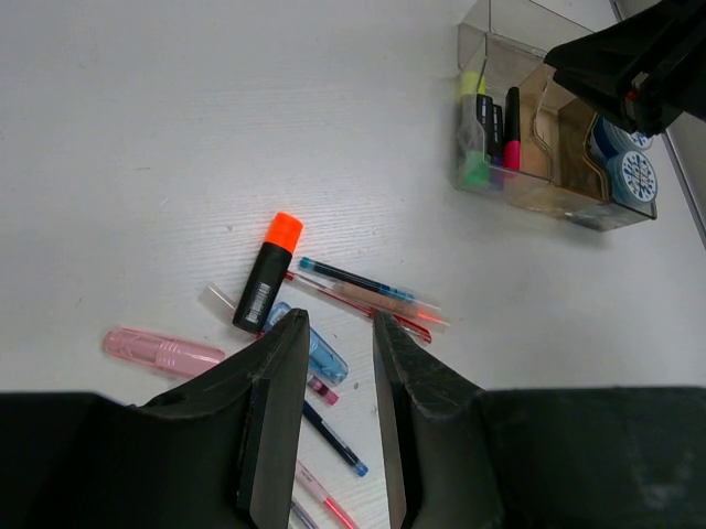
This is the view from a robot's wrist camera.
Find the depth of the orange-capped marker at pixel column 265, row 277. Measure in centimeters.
approx. 34.3 cm
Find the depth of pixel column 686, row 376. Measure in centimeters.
approx. 52.6 cm
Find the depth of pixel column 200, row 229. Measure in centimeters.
approx. 35.3 cm
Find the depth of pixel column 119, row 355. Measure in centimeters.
approx. 30.5 cm
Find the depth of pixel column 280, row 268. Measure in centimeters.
approx. 35.1 cm
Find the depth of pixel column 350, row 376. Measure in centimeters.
approx. 37.1 cm
